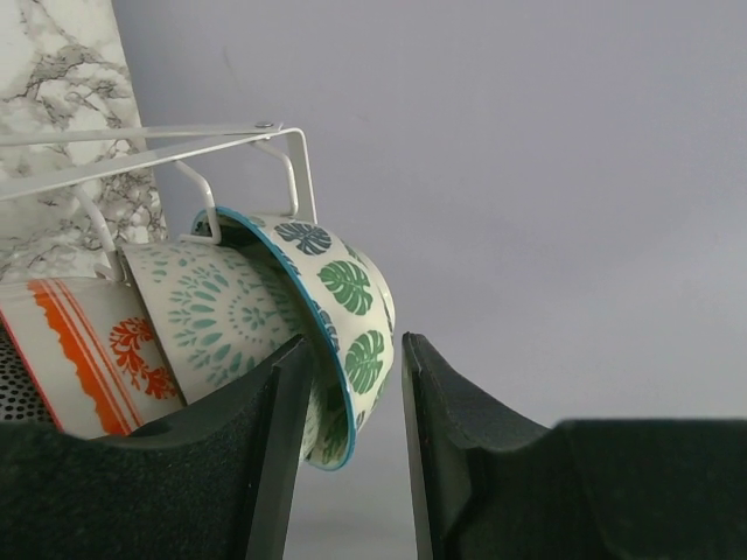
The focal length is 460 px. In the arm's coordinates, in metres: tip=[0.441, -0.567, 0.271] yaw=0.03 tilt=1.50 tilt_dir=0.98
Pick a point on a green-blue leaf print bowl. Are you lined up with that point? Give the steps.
Green-blue leaf print bowl: pixel (343, 294)
Going straight down, the gripper lands at: (337, 342)
Gap right in the image ~ 0.012 m
Gap up in the image ~ 0.017 m
Image right, in the arm's axes = (cos(yaw), sin(yaw)) = (cos(0.03), sin(0.03)) = (1.000, 0.030)
Image up, in the arm's axes = (-sin(yaw), cos(yaw)) = (-0.030, 1.000)
Move = gap right * image right + gap up * image up = 0.012 * (1.000, 0.030) + 0.017 * (-0.030, 1.000) = (0.011, 0.017) m
New position = tip + move = (0.441, -0.567) + (0.011, 0.017) = (0.452, -0.550) m
Distance to move = sqrt(0.011**2 + 0.017**2) = 0.02025 m
Lined up (within 0.02 m)? 0.02025 >= 0.02, so no
